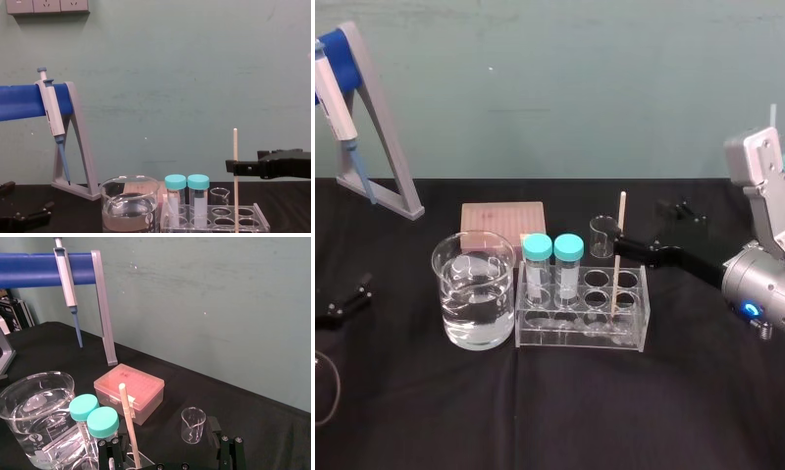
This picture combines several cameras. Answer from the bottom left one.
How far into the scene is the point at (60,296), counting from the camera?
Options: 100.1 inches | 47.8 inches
47.8 inches
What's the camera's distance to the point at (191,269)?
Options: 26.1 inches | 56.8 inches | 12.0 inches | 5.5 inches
26.1 inches
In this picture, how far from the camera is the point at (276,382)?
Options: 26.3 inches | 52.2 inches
26.3 inches
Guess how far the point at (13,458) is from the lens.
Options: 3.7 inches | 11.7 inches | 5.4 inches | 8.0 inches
11.7 inches
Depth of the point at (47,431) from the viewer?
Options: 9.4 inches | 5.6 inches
9.4 inches
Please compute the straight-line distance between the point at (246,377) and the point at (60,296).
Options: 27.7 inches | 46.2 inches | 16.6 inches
46.2 inches
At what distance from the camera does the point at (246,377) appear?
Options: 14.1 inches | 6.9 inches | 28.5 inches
28.5 inches
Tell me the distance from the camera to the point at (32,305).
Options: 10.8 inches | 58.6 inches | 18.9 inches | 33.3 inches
58.6 inches
